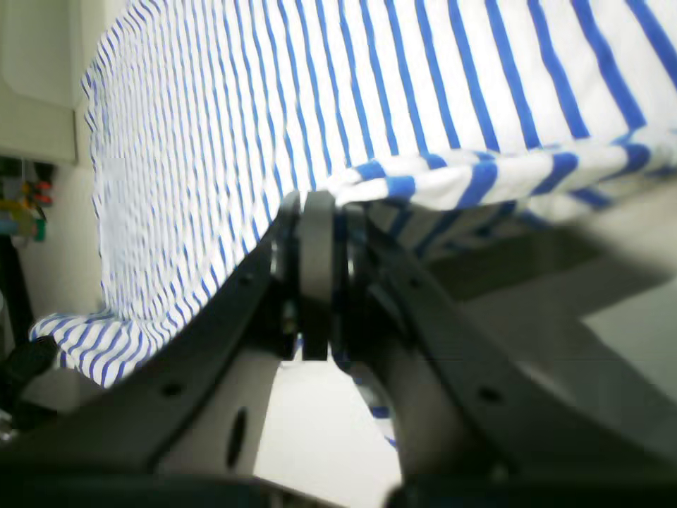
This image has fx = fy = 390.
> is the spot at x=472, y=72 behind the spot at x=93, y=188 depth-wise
nope
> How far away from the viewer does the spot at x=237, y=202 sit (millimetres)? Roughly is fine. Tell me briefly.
The spot at x=237, y=202 is at a depth of 363 millimetres.
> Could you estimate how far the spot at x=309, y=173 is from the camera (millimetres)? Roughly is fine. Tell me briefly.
From the lens, the spot at x=309, y=173 is about 304 millimetres away.
